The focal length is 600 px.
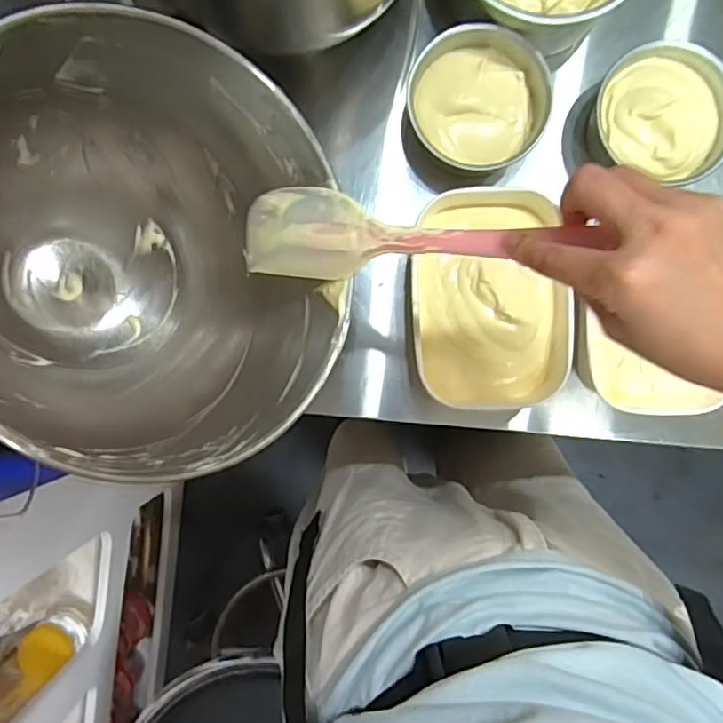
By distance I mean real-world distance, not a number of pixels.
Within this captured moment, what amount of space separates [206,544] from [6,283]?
1.070 meters

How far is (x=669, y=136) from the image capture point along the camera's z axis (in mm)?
464

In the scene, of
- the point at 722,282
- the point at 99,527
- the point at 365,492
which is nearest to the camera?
the point at 722,282

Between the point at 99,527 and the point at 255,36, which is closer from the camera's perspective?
the point at 255,36

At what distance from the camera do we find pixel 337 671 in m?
0.376

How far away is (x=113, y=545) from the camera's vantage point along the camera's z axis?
3.055 feet

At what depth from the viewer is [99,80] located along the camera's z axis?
357mm

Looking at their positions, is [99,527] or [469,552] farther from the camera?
[99,527]

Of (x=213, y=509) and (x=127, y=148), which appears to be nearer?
(x=127, y=148)

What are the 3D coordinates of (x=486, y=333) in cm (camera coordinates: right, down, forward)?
(9.8, -2.2, 46.7)

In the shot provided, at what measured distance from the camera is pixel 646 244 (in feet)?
0.813

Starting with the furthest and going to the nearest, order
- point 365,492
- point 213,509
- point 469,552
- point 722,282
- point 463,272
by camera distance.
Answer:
point 213,509, point 365,492, point 463,272, point 469,552, point 722,282

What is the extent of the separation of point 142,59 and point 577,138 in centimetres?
34.6

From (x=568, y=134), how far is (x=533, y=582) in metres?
0.365

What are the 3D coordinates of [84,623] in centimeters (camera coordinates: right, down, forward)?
(-42.1, 40.0, 91.5)

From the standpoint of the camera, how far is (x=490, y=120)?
476 millimetres

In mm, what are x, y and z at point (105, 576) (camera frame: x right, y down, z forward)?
(-391, 329, 916)

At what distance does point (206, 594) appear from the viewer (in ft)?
4.463

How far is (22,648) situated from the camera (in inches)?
33.26

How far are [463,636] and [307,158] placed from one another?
294 millimetres

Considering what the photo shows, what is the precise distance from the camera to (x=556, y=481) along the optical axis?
62.9cm

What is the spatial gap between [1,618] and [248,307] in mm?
672

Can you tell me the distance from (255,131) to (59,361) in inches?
8.97
